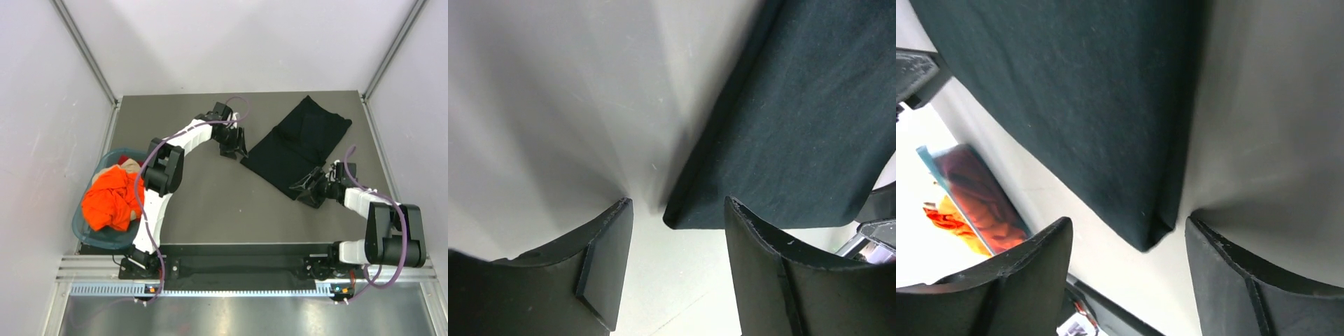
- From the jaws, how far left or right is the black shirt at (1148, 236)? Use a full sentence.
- Measured left/right from the fingertips, the black shirt at (1148, 236) sits 0.010m right.
